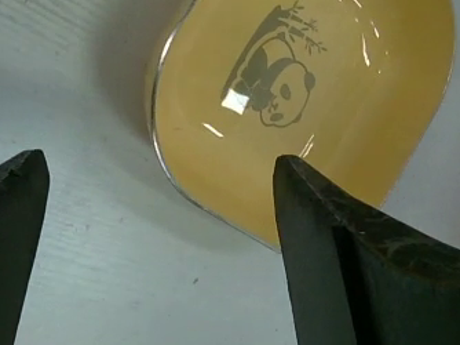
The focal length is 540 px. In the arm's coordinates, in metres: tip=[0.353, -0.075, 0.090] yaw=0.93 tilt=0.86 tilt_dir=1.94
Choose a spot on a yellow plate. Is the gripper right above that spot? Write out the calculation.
Yellow plate: pixel (307, 47)
Spot straight below the gripper: (69, 119)
Gap right in the picture: about 0.115 m
Gap up in the picture: about 0.022 m
Picture right, in the arm's axes = (cos(yaw), sin(yaw)) = (cos(0.93), sin(0.93)) = (0.598, 0.802)
Picture up, in the arm's axes = (-sin(yaw), cos(yaw)) = (-0.802, 0.598)
Move = gap right * picture right + gap up * picture up = 0.115 * (0.598, 0.802) + 0.022 * (-0.802, 0.598) = (0.051, 0.105) m
Target = tip + move = (0.353, -0.075) + (0.051, 0.105) = (0.404, 0.030) m
Distance to move = sqrt(0.051^2 + 0.105^2) = 0.117 m
Lined up (within 0.02 m)? 0.117 >= 0.02, so no
